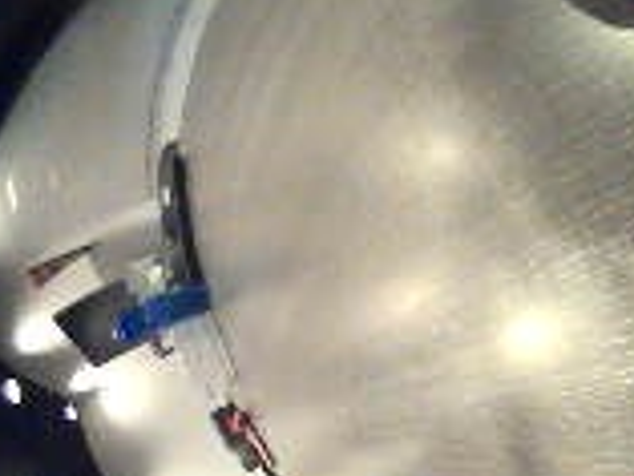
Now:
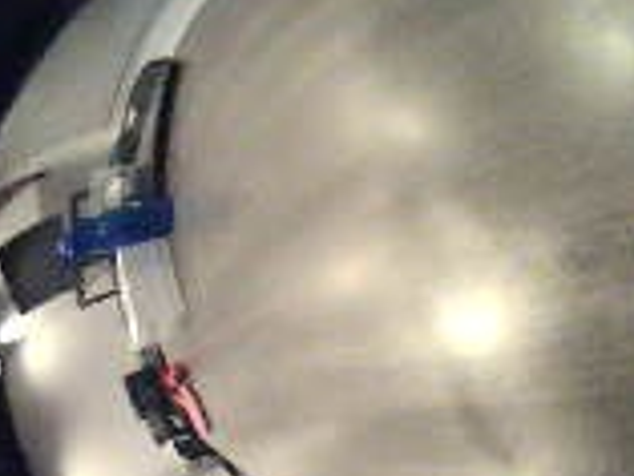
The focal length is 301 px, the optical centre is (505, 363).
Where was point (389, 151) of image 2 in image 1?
[288, 259]
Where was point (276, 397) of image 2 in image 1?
[301, 448]
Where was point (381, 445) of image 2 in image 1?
out of view
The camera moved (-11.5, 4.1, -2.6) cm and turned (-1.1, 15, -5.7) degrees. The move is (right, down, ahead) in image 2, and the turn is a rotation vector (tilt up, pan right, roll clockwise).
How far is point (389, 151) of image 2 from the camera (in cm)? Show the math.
Match in image 1: (288, 259)
Lens distortion: too large to triangulate
Depth by eye ≈ 16.2 cm
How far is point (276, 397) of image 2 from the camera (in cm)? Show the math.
Match in image 1: (301, 448)
Lens distortion: too large to triangulate
Depth by eye ≈ 32.1 cm
